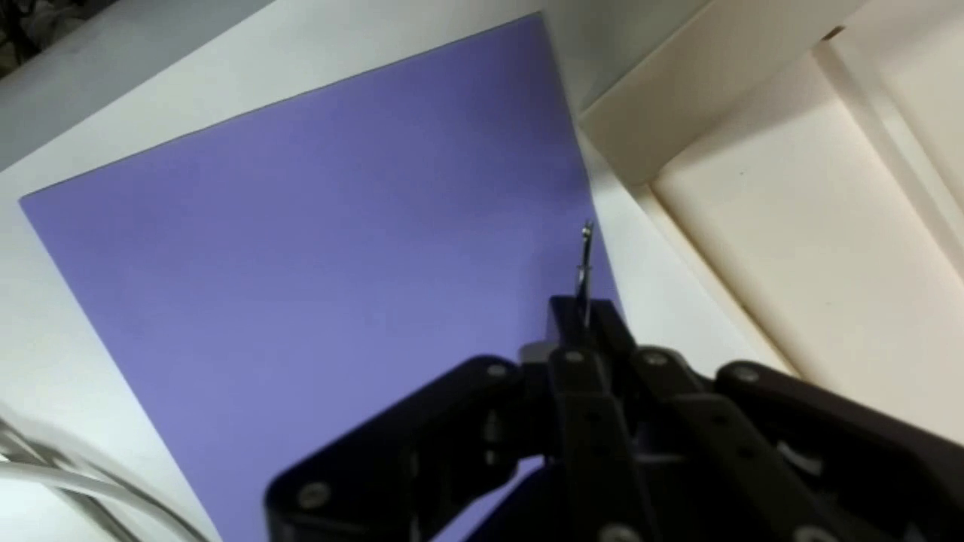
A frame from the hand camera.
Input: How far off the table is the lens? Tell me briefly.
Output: It's 24.7 cm up.
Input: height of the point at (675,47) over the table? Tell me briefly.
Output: Its height is 2.6 cm.
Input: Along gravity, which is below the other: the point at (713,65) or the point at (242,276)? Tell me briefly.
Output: The point at (242,276) is lower.
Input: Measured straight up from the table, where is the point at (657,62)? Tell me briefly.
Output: Its height is 2.6 cm.
